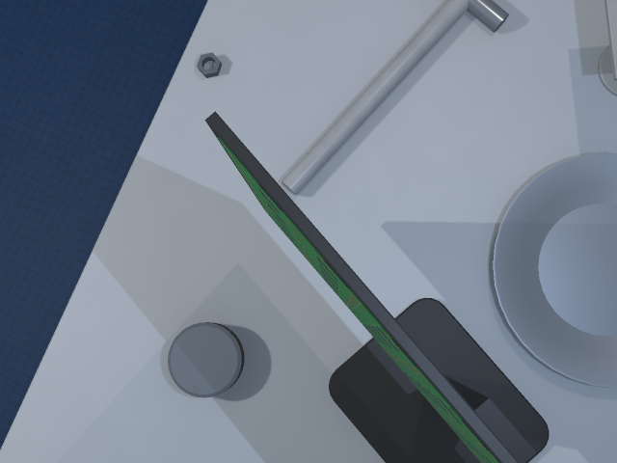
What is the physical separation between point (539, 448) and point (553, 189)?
0.976ft

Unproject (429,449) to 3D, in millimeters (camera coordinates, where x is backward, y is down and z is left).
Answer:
(-852, 249, -138)

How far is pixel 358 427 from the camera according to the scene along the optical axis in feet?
2.814

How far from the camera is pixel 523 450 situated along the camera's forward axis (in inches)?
23.12

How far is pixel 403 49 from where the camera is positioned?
2.948ft

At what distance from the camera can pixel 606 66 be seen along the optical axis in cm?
89.8

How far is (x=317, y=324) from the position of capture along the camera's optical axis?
88.3 cm

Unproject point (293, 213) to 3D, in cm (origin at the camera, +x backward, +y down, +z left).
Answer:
(-42.4, -1.0, 0.9)

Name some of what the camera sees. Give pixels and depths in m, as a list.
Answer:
- can [205,359]: 0.849 m

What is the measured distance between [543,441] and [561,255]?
215mm

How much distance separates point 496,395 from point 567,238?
20.2 centimetres

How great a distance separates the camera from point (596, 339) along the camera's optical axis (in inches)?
33.99

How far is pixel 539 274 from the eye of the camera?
87.6 cm

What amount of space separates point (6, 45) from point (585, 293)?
134.3cm

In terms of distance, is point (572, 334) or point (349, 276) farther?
point (572, 334)

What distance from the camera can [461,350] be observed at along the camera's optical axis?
0.863 m

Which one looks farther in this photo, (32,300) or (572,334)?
(32,300)

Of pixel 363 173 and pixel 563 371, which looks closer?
pixel 563 371
